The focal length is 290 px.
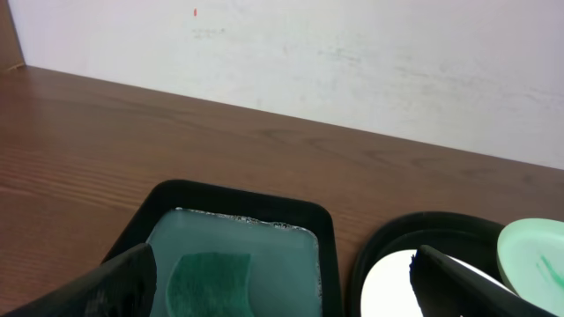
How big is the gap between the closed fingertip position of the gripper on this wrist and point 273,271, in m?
0.197

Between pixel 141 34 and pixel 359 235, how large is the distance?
1.738 feet

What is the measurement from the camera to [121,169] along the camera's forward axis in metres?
0.368

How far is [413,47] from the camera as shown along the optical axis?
525 mm

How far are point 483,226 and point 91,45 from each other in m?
0.742

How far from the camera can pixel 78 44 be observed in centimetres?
56.0

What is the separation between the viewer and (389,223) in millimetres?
358

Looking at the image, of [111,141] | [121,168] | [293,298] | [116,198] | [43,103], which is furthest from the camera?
[43,103]

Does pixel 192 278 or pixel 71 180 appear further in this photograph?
pixel 71 180

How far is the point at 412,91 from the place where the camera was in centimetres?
56.6

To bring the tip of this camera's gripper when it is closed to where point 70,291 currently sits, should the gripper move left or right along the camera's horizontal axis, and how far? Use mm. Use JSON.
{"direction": "left", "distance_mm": 46}

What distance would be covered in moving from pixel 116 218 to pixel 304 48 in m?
0.420

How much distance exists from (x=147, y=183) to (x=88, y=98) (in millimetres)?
286

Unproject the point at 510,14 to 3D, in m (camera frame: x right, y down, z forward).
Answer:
(0.392, -0.250, 0.488)

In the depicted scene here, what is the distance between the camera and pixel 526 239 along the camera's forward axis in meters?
0.360

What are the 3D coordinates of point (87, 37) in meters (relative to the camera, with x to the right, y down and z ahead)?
(-0.382, -0.238, 0.552)

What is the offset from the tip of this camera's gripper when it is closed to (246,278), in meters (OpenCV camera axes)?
(-0.030, 0.067, 0.146)

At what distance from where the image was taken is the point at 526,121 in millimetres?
583

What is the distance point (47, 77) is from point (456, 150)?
0.864 meters

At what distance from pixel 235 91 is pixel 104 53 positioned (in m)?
0.270

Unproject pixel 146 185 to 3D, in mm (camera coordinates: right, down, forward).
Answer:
(-169, 32, 353)

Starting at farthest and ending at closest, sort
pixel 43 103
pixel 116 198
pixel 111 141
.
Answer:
1. pixel 43 103
2. pixel 111 141
3. pixel 116 198

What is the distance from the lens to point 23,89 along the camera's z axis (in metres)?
0.502

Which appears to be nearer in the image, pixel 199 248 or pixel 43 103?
pixel 199 248

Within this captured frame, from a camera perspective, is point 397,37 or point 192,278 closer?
point 192,278

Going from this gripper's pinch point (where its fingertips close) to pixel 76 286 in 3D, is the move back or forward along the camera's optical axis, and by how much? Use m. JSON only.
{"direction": "back", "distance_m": 0.031}

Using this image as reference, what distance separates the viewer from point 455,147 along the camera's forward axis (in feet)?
2.053
